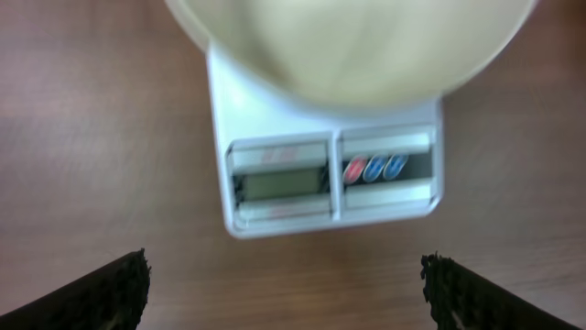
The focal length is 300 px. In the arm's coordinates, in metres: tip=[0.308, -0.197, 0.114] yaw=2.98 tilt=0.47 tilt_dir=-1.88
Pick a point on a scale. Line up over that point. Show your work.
Scale: at (324, 170)
Spot straight below the gripper: (280, 217)
Error right in the image ≈ 0.030 m
Error up in the image ≈ 0.032 m
Image right, in the arm's axes = (cos(yaw), sin(yaw)) = (cos(2.98), sin(2.98)) = (-0.987, 0.161)
Image up, in the arm's axes = (-sin(yaw), cos(yaw)) = (-0.161, -0.987)
Move = error right · image right + error up · image up = 0.030 · (-0.987, 0.161) + 0.032 · (-0.161, -0.987) = (-0.035, -0.027) m
Target = tip + move = (0.308, -0.197) + (-0.035, -0.027) = (0.273, -0.224) m
Length of the move = √((-0.035)² + (-0.027)²) = 0.044 m
Lined up already (within 0.02 m)? 0.044 ≥ 0.02, so no
